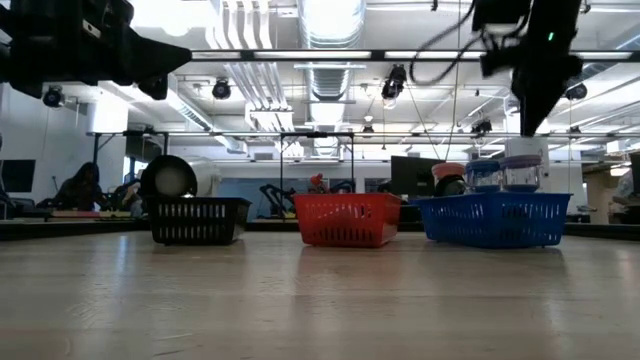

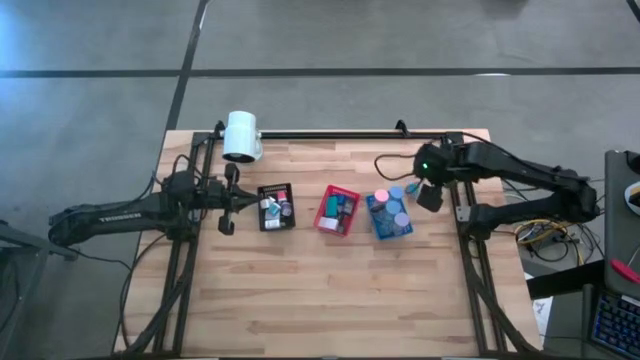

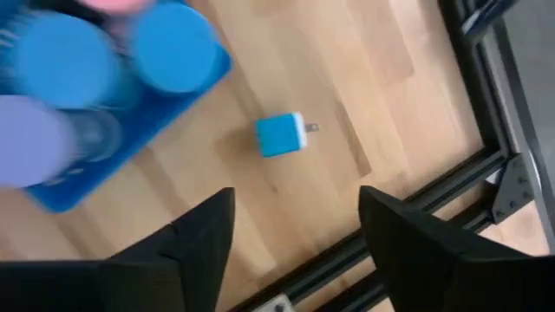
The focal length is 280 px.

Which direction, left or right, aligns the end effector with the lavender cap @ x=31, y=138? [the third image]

Left, I think.

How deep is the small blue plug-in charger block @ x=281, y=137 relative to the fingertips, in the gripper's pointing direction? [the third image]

Close to 139 mm.

